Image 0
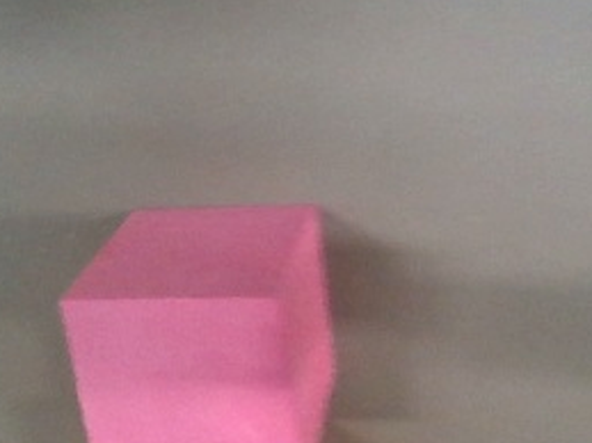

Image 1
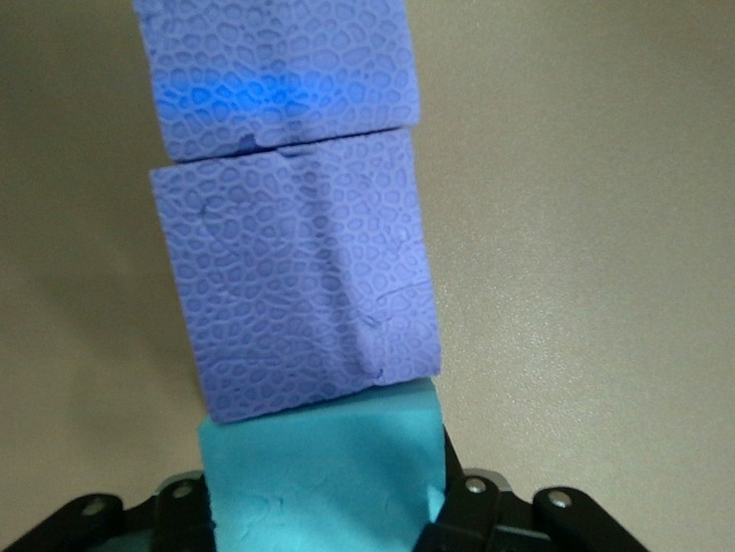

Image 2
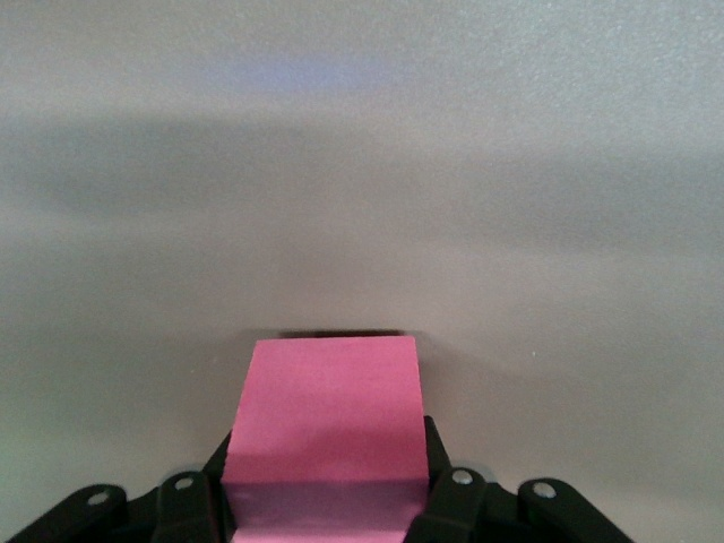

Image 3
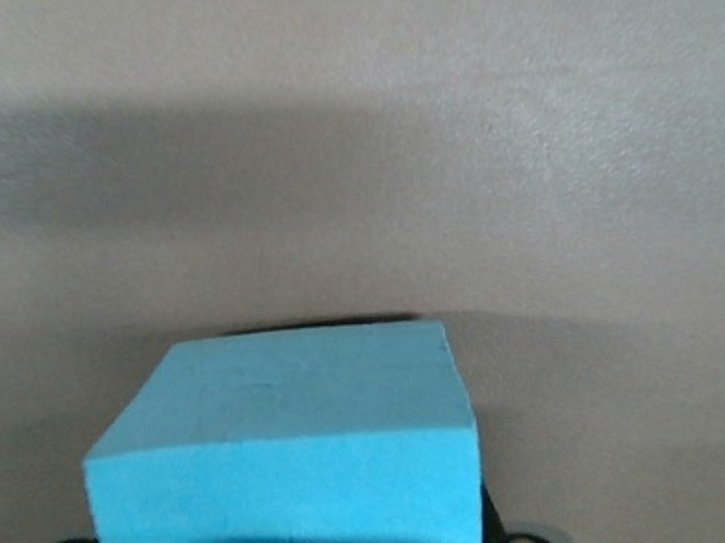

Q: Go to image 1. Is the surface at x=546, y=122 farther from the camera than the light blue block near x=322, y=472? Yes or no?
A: yes
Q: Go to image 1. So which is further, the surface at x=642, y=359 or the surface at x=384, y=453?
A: Looks like the surface at x=642, y=359.
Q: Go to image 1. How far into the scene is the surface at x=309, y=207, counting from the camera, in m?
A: I'd estimate 0.102 metres.
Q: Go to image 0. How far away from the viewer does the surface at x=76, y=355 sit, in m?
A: I'd say 0.233 metres.
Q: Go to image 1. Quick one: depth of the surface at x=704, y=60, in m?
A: It's about 0.157 metres away.
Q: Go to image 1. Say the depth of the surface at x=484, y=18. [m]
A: Its depth is about 0.154 metres.
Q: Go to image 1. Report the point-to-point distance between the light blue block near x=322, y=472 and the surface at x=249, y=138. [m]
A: ~0.084 metres
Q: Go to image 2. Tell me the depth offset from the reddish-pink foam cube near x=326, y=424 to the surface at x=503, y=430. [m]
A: Something like 0.066 metres.
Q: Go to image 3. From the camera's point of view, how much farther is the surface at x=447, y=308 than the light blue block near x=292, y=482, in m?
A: The gap is 0.064 metres.
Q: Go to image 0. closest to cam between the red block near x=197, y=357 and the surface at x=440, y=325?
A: The red block near x=197, y=357, I think.
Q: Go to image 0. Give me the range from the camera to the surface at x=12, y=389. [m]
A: It's 0.325 metres away.
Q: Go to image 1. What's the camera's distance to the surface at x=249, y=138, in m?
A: 0.098 metres, roughly.
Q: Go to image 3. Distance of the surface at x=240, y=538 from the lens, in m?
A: Close to 0.115 metres.
